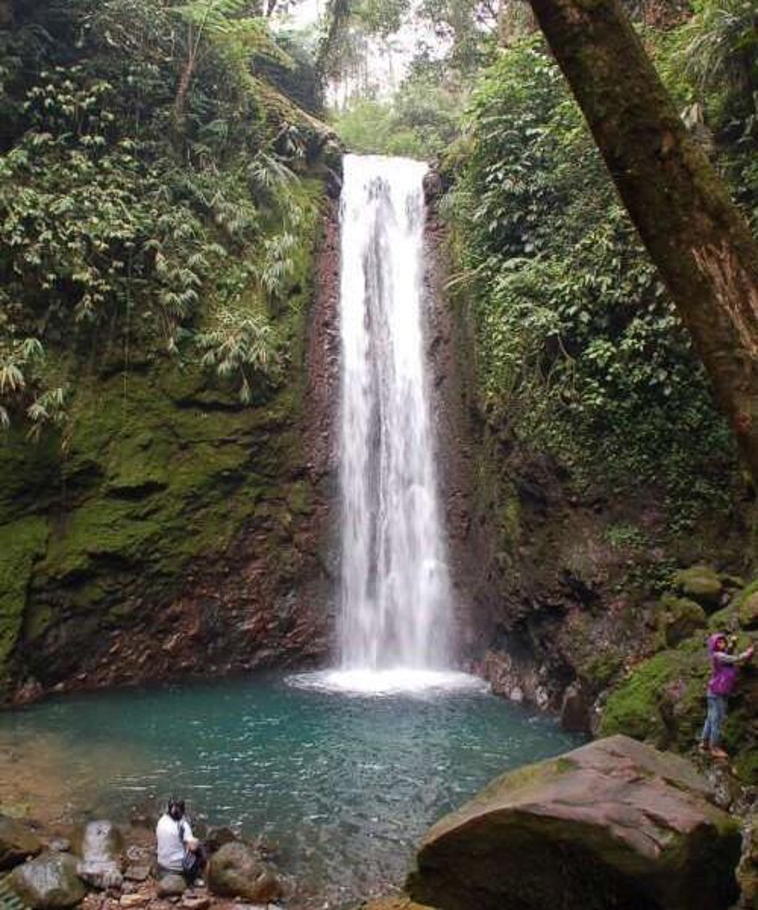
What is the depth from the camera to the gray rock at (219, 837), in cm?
676.4
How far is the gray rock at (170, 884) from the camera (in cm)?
609.4
